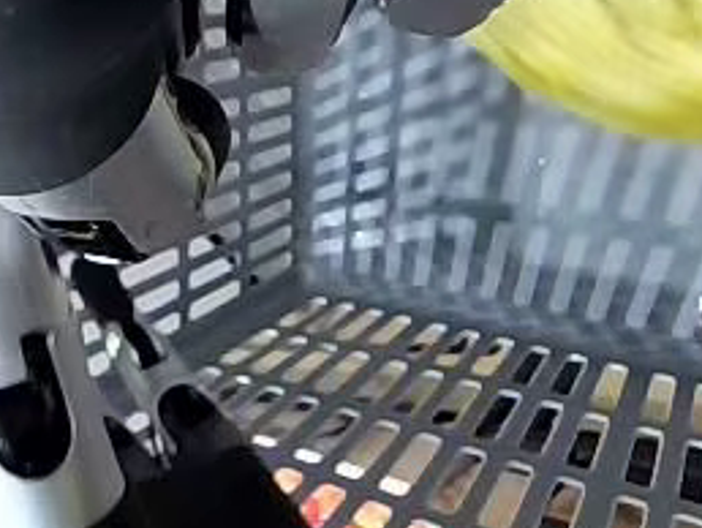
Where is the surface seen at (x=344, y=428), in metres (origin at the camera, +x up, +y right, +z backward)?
(-0.062, -0.004, -0.333)

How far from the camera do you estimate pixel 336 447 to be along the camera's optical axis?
1.065 ft

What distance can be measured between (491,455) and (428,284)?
0.112 meters

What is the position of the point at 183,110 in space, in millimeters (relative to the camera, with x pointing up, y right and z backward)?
(20, -21, -103)

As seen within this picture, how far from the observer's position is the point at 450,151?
1.271ft

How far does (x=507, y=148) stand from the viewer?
0.376 metres

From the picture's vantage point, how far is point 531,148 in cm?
37.3

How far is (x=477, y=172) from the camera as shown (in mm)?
387

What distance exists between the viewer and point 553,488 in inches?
12.08

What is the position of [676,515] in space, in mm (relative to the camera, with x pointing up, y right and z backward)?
(-75, 95, -294)

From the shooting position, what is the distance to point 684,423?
0.333m

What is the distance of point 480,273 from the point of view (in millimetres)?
406

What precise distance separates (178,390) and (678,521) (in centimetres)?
16.0

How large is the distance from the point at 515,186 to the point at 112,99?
0.321m

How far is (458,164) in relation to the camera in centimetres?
38.9

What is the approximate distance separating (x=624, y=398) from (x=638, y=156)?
9.3 cm

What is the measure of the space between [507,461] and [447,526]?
3.5 cm
